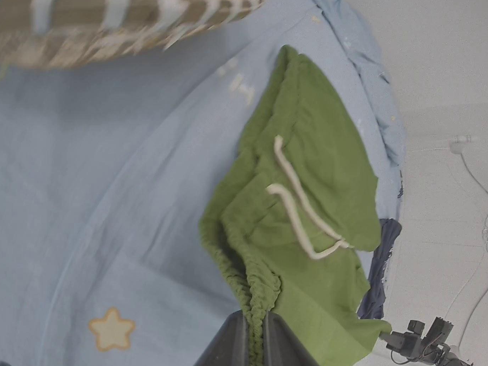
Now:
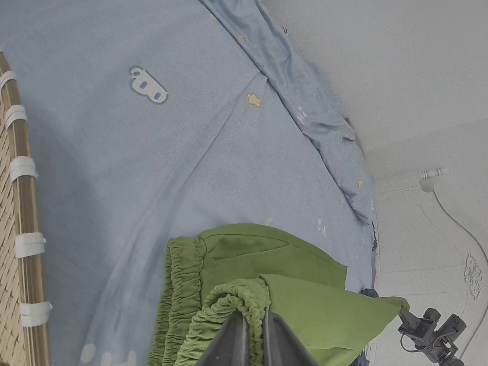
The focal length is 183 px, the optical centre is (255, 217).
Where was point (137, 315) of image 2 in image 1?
[258, 72]
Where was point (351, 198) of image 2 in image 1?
[384, 130]
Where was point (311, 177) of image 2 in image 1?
[353, 88]
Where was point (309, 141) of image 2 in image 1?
[351, 65]
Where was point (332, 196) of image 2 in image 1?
[368, 115]
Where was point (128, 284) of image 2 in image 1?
[256, 55]
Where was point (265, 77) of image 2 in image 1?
[320, 10]
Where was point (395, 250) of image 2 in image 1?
[419, 200]
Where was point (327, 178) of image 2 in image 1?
[365, 99]
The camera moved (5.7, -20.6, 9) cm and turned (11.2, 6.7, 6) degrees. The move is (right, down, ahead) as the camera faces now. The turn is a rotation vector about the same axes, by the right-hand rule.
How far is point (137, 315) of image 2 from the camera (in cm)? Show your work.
Same point in image 1: (258, 72)
Lens distortion: too large to triangulate
Depth by eye ≈ 11.7 cm
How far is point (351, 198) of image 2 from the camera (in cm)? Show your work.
Same point in image 1: (384, 130)
Lens distortion: too large to triangulate
Depth by eye ≈ 64.3 cm
